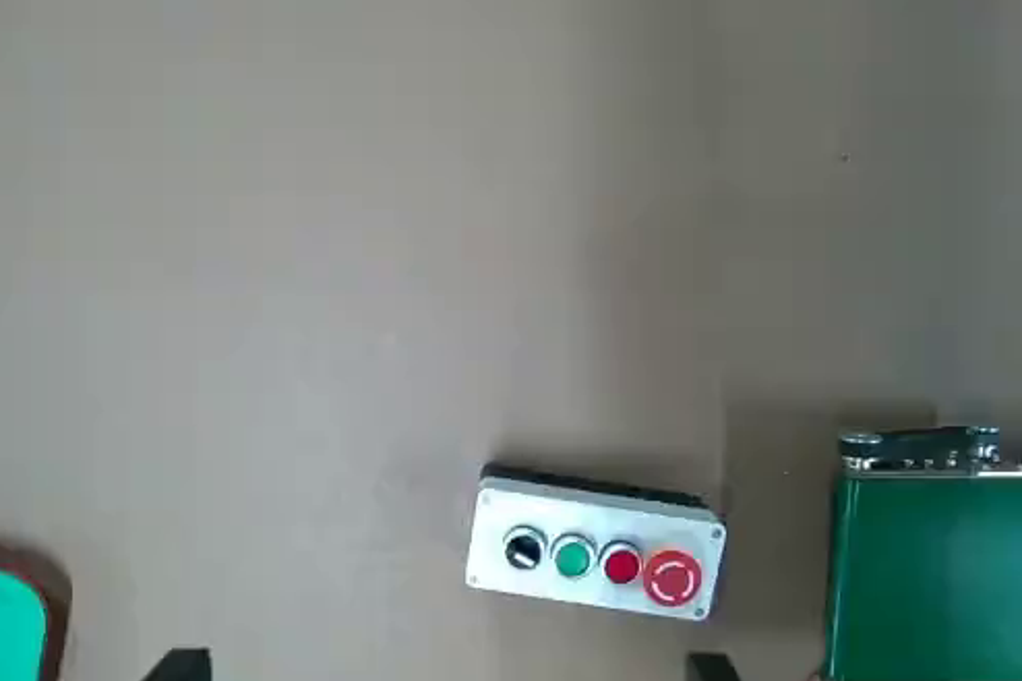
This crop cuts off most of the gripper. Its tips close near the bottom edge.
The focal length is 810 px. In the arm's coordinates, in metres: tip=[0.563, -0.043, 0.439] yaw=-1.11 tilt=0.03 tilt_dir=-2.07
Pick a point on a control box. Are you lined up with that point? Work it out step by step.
Control box: pixel (615, 547)
Spot straight below the gripper: (486, 383)
Error right in the image: about 0.085 m
Error up in the image: about -0.103 m
Image right, in the arm's axes = (cos(yaw), sin(yaw)) = (cos(-1.11), sin(-1.11)) = (0.445, -0.896)
Image up, in the arm's axes = (-sin(yaw), cos(yaw)) = (0.896, 0.445)
Move = error right * image right + error up * image up = 0.085 * (0.445, -0.896) + (-0.103) * (0.896, 0.445) = (-0.054, -0.122) m
Target = tip + move = (0.563, -0.043) + (-0.054, -0.122) = (0.509, -0.165) m
Length of the move = sqrt((-0.054)^2 + (-0.122)^2) = 0.133 m
Lined up (within 0.02 m)? 0.133 >= 0.02, so no
